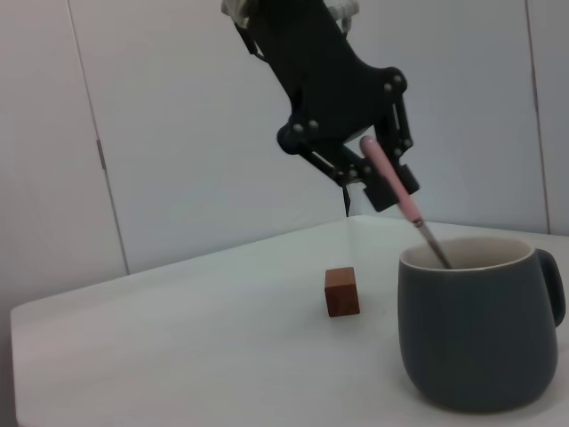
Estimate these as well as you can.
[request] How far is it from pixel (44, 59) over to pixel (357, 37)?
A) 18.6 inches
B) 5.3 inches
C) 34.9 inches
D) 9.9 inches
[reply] A) 18.6 inches
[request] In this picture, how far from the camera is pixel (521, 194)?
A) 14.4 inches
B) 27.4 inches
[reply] B) 27.4 inches
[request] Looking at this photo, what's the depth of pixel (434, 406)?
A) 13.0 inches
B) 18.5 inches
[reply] A) 13.0 inches
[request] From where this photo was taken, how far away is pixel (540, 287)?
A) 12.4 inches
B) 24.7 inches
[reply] A) 12.4 inches
